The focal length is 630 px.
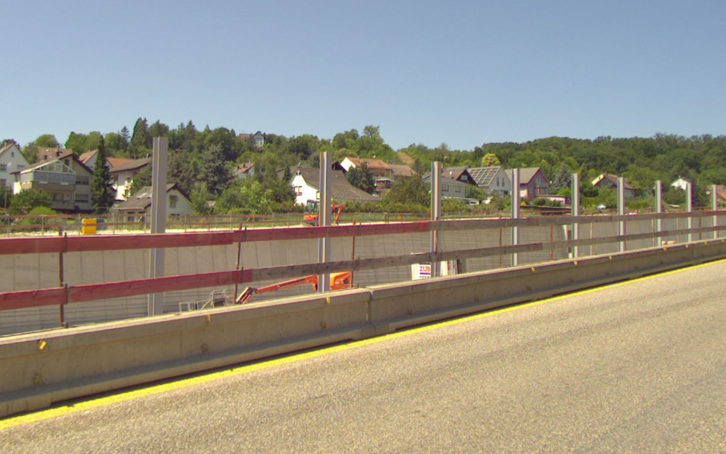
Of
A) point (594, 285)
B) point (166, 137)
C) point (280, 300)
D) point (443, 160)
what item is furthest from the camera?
point (280, 300)

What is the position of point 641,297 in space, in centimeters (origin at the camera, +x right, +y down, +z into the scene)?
(408, 99, 1039)

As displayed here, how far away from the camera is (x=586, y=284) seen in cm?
1131

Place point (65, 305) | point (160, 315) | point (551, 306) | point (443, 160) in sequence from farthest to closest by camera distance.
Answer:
point (160, 315), point (65, 305), point (443, 160), point (551, 306)

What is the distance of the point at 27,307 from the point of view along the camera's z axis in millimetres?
29810

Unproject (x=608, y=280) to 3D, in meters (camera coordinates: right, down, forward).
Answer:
(4.24, 0.90, 12.15)

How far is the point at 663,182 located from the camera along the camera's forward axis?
35.5m

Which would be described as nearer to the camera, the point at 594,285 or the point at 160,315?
the point at 594,285

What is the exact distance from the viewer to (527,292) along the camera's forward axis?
32.1ft

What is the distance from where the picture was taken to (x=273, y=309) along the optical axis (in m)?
41.1

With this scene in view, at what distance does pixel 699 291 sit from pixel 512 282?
3.52 m

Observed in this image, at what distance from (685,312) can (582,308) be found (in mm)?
1219

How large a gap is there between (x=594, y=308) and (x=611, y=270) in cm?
337

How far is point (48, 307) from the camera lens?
30.7 meters

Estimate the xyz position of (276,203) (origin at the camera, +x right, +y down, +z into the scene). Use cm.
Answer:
(-1025, -266, 7290)

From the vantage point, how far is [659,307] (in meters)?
9.46

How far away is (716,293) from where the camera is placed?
1107 cm

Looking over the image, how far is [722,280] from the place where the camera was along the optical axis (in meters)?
12.8

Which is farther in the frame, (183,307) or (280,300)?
(280,300)

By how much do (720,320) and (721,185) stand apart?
38.9 metres

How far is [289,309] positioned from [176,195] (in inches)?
1459

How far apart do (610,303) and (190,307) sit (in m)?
31.0

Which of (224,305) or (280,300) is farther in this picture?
(280,300)
